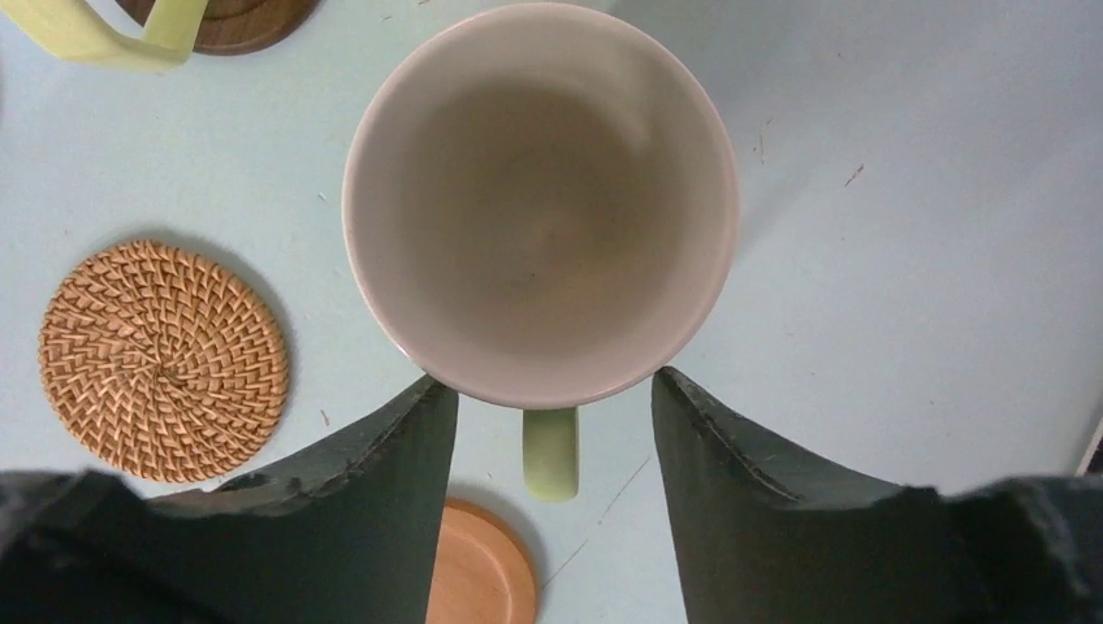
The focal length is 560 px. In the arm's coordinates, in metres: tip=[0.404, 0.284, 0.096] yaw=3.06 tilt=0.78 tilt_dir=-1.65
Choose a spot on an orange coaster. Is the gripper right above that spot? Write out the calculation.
Orange coaster: at (484, 577)
Where the gripper would land: (554, 378)
Error right in the picture: about -0.030 m
Error up in the picture: about -0.103 m
Picture right, in the arm's axes = (cos(yaw), sin(yaw)) = (cos(3.06), sin(3.06)) = (-0.997, 0.082)
Picture up, in the arm's axes = (-sin(yaw), cos(yaw)) = (-0.082, -0.997)
Move = error right * picture right + error up * picture up = -0.030 * (-0.997, 0.082) + (-0.103) * (-0.082, -0.997) = (0.038, 0.100) m
Target = tip + move = (0.404, 0.284) + (0.038, 0.100) = (0.442, 0.384) m
Length of the move = sqrt(0.038^2 + 0.100^2) = 0.107 m
Lined up (within 0.02 m)? 0.107 >= 0.02, so no
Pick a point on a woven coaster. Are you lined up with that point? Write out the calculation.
Woven coaster: at (163, 358)
Where the gripper would land: (554, 378)
Error right in the picture: about -0.156 m
Error up in the picture: about -0.008 m, ignoring height (the point only appears above the landing spot because of the viewpoint)
Picture right, in the arm's axes = (cos(yaw), sin(yaw)) = (cos(3.06), sin(3.06)) = (-0.997, 0.082)
Picture up, in the arm's axes = (-sin(yaw), cos(yaw)) = (-0.082, -0.997)
Move = error right * picture right + error up * picture up = -0.156 * (-0.997, 0.082) + (-0.008) * (-0.082, -0.997) = (0.156, -0.005) m
Target = tip + move = (0.404, 0.284) + (0.156, -0.005) = (0.560, 0.279) m
Length of the move = sqrt(0.156^2 + (-0.005)^2) = 0.156 m
Lined up (within 0.02 m)? 0.156 >= 0.02, so no
